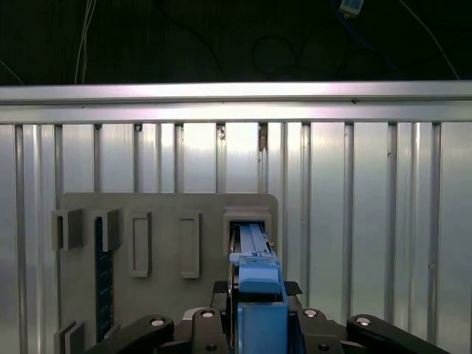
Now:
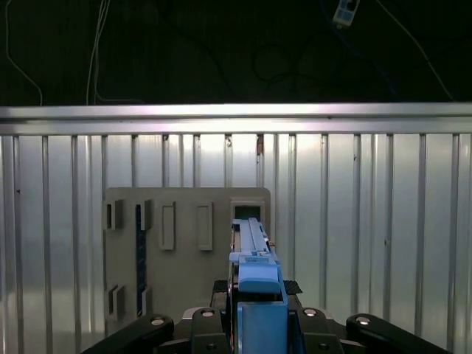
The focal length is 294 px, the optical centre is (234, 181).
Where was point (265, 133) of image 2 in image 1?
[269, 122]
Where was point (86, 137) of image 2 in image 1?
[34, 127]
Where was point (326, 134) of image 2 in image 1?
[350, 123]
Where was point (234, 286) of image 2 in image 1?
on the gripper
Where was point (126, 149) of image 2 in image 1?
[87, 143]
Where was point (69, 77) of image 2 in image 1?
[55, 70]
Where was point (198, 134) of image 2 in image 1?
[181, 123]
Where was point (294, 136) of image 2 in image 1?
[308, 125]
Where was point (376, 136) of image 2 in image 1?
[418, 124]
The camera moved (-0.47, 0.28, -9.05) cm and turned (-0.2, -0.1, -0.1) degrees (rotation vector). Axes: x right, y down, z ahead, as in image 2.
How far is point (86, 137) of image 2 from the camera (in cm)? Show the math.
In image 1: (34, 127)
Lens distortion: small
Corrected for the turn = (34, 127) rotated by (0.2, 0.1, 0.1) degrees = (35, 126)
Shift in x = 35 − 86 = -51 px
Pixels from centre = 35 − 234 = -199 px
Depth = (focal length × move right − pixels from centre × move ahead) ÷ shift = (294 × (-0.47) − (-199) × (-9.05)) ÷ (-51) = (-138.18 − 1800.95) ÷ (-51) = -1939.13 ÷ (-51) = 38.0 cm
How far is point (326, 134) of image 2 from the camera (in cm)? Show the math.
In image 1: (350, 123)
Lens distortion: small
Corrected for the turn = (350, 123) rotated by (0.2, 0.1, 0.1) degrees = (351, 122)
Shift in x = 351 − 326 = 25 px
Pixels from centre = 351 − 234 = 117 px
Depth = (focal length × move right − pixels from centre × move ahead) ÷ shift = (294 × (-0.47) − 117 × (-9.05)) ÷ 25 = (-138.18 − (-1058.85)) ÷ 25 = 920.67 ÷ 25 = 36.8 cm
